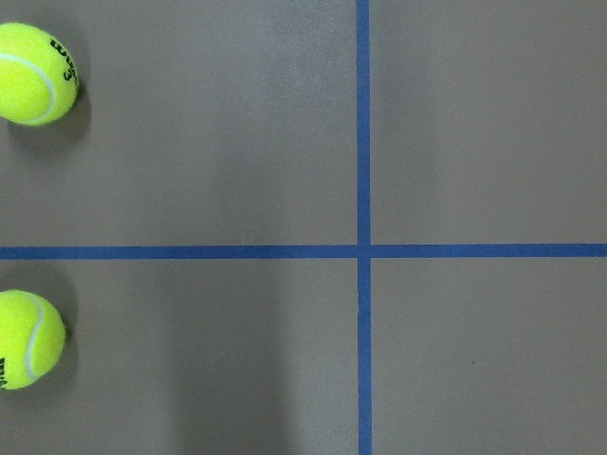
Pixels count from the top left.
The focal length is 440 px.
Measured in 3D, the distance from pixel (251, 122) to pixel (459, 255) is 19.2 cm.
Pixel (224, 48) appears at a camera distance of 34.8 cm.
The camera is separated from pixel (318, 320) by 33.9 cm.
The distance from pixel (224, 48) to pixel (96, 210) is 16.4 cm.
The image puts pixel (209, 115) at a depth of 34.6 cm.
